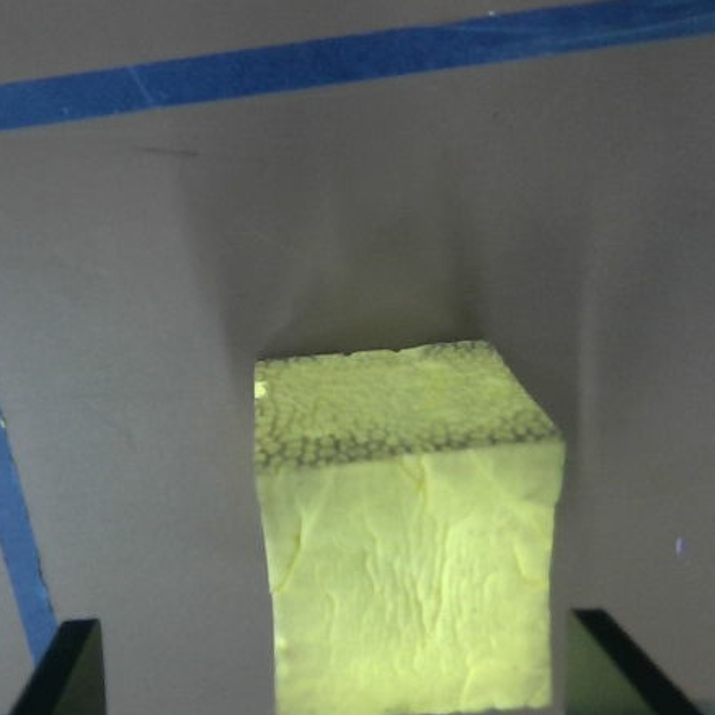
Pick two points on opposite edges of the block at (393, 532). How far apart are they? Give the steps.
True span ≈ 5.4 cm
Endpoints: (264, 543), (552, 520)
Apparent span = √((552 - 264)² + (543 - 520)²) = 289 px
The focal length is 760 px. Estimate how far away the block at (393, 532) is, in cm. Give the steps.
Depth = focal length · true span / apparent span = 760 · 5.4 / 289 = 14.2 cm
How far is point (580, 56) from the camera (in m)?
0.169
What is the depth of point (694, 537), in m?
0.213
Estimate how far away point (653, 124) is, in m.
0.175
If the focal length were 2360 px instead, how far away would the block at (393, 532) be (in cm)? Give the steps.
Depth = focal length · true span / apparent span = 2360 · 5.4 / 289 = 44.1 cm
